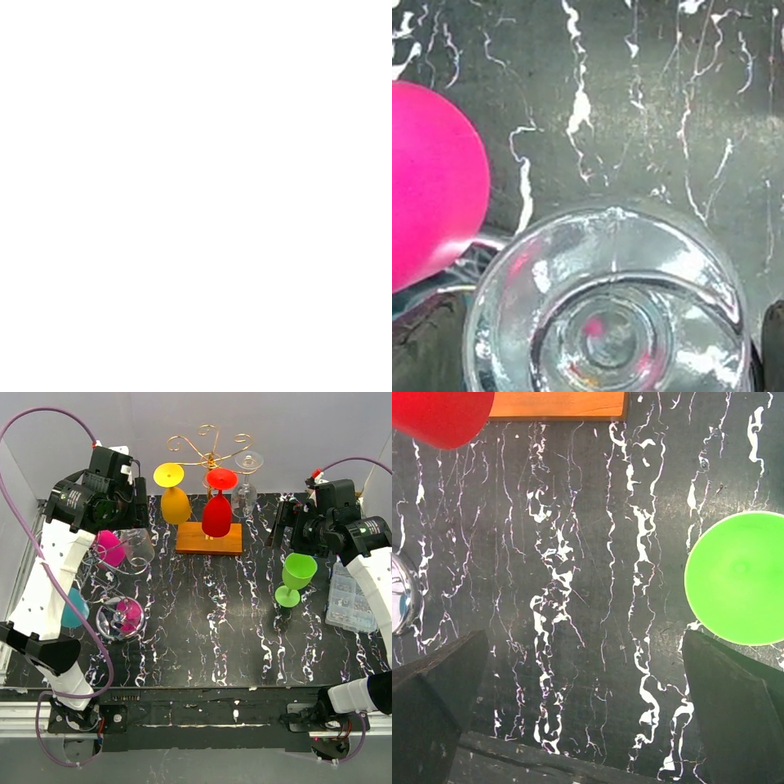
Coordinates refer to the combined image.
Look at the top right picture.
range to point (781, 314)	13.1 cm
depth of point (394, 351)	11.0 cm
camera depth of point (544, 389)	14.4 cm
nearer of point (574, 236) and point (450, 150)	Point (574, 236)
point (592, 329) z distance from camera	14.4 cm
spatial distance point (592, 329) to point (544, 389)	1.5 cm
point (431, 167) range from camera	24.7 cm
